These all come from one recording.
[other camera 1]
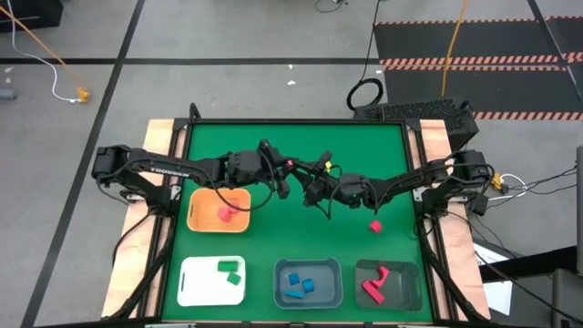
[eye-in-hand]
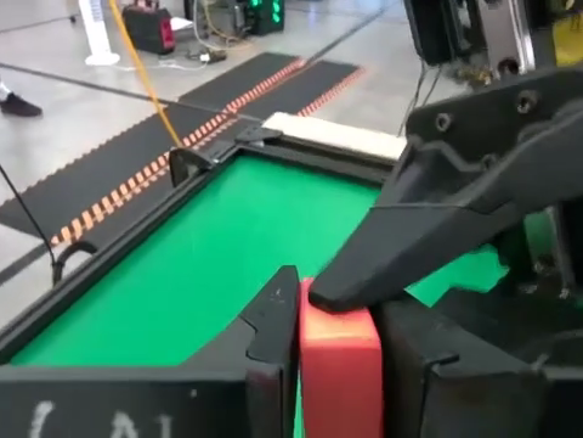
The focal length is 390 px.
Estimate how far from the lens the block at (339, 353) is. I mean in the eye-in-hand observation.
~0.07 meters

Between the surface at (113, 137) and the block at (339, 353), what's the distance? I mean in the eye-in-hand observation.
~2.84 meters

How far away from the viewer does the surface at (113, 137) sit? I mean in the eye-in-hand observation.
~2.59 meters

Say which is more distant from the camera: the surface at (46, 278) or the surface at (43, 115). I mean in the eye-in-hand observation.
The surface at (43, 115)

